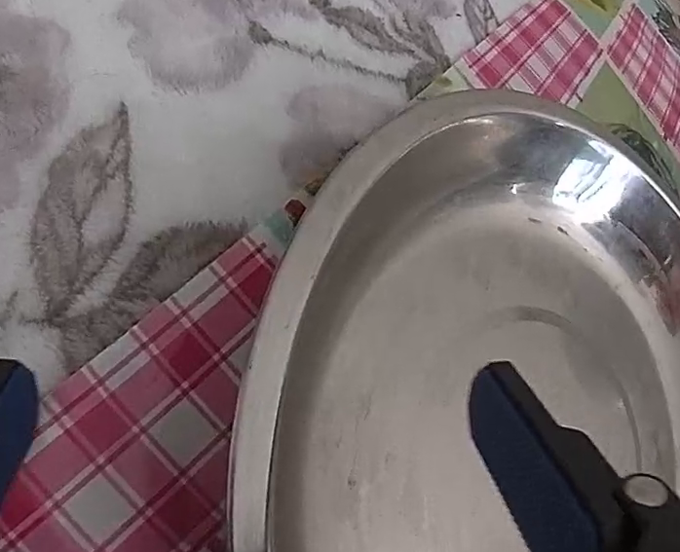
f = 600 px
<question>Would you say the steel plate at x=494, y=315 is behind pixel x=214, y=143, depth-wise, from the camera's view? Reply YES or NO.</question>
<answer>YES</answer>
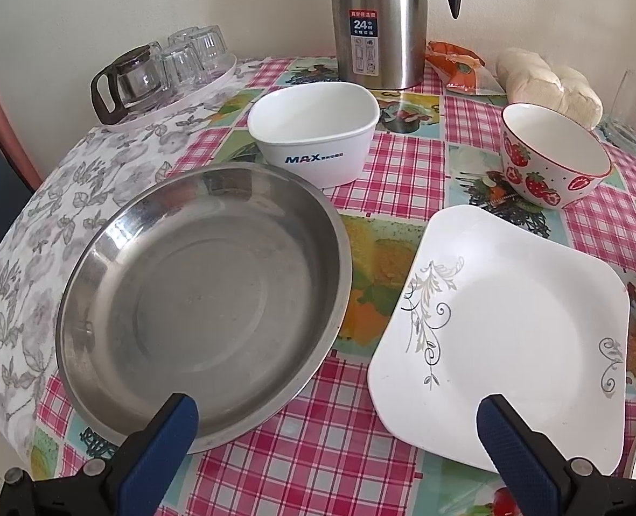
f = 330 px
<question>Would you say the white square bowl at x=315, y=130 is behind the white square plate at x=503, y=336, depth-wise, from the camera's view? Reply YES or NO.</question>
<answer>YES</answer>
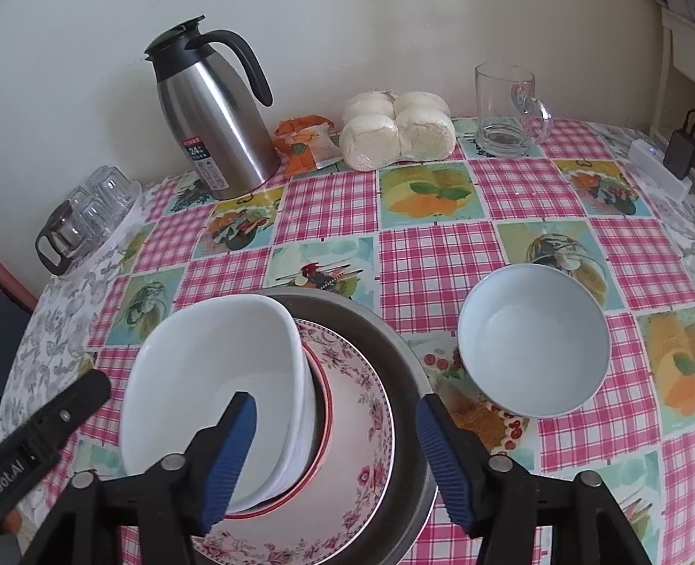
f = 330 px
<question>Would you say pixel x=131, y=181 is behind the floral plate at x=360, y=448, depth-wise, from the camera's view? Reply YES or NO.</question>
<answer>YES</answer>
